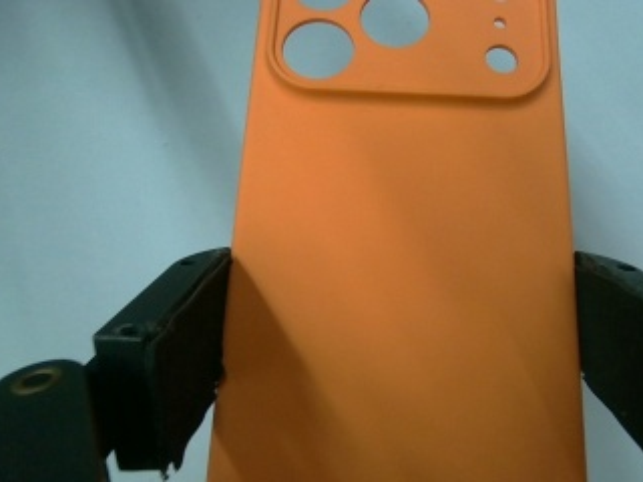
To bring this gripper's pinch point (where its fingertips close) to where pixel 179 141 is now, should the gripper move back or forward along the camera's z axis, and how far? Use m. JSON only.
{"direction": "forward", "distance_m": 0.091}

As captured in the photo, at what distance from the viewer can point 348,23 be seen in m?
0.095

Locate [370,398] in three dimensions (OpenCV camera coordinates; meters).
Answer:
(0.009, 0.028, 0.077)

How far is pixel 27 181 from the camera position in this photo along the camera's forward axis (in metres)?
0.208

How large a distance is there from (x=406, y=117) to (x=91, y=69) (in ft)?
0.658

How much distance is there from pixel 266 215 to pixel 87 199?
145 mm

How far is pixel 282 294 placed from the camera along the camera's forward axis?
84mm

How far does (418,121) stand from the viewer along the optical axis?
88 mm

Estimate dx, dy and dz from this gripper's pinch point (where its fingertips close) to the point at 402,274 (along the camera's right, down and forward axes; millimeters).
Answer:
(-2, 0, -29)

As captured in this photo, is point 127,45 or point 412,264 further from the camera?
point 127,45

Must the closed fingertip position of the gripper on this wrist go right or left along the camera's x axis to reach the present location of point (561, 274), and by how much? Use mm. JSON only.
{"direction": "right", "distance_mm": 28}

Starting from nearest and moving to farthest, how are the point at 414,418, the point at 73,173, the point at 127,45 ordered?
the point at 414,418 < the point at 73,173 < the point at 127,45

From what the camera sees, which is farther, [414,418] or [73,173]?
[73,173]

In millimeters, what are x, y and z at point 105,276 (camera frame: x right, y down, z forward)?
(-88, 14, 185)

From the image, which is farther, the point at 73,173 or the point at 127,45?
the point at 127,45

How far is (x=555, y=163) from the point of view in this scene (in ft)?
0.276

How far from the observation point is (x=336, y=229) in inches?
3.35

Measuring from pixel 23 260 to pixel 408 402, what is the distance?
185 millimetres

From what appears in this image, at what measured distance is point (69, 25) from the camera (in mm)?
240

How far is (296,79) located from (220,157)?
112 millimetres

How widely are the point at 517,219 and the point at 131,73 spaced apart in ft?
0.676

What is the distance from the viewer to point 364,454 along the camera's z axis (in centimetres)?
7.5

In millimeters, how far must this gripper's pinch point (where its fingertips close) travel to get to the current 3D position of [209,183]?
108

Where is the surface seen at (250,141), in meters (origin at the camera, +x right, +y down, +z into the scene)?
(-0.014, -0.020, 0.091)

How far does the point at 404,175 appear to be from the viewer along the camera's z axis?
0.086 metres

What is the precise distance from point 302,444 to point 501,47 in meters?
0.089

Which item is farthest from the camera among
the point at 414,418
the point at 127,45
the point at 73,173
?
the point at 127,45
